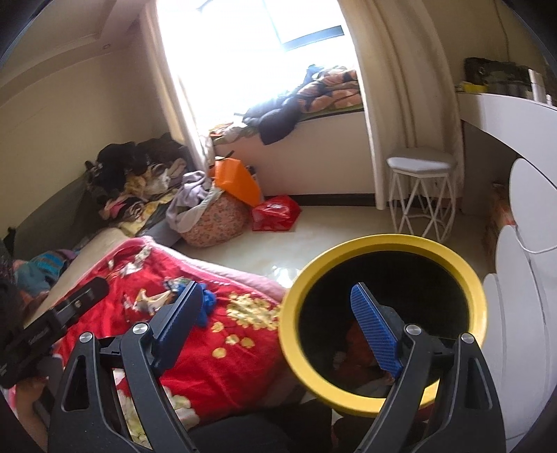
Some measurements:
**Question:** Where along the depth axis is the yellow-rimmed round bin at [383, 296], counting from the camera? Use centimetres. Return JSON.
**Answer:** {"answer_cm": 34.0}

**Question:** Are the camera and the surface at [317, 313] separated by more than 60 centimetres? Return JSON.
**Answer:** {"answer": false}

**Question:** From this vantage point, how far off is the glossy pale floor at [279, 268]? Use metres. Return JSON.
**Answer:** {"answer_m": 1.161}

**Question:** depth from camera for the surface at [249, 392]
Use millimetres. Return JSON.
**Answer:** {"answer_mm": 213}

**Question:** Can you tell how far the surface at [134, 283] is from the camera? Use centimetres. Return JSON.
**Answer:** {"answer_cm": 42.3}

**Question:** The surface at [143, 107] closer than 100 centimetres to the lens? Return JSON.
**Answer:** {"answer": false}

